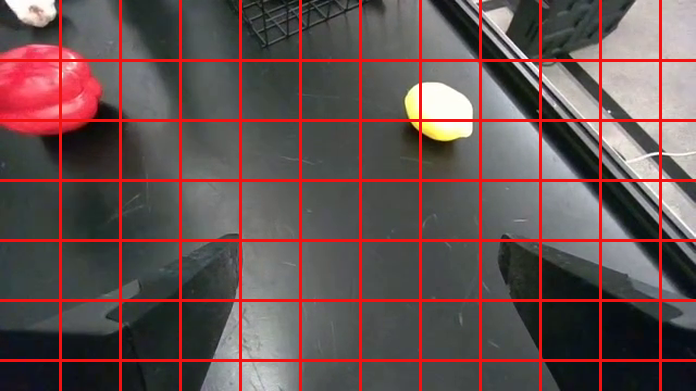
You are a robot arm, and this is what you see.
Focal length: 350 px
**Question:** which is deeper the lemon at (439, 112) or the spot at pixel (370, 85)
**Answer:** The spot at pixel (370, 85)

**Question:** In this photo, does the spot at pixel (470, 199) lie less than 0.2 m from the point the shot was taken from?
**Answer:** No

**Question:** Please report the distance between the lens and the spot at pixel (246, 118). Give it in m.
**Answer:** 0.370 m

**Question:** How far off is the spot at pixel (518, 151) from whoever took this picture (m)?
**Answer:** 0.356 m

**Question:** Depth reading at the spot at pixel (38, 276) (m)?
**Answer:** 0.293 m

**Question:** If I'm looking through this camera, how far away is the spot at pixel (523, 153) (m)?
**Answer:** 0.355 m

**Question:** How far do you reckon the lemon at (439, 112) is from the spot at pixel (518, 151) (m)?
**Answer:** 0.097 m

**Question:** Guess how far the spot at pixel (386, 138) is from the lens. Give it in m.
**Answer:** 0.361 m

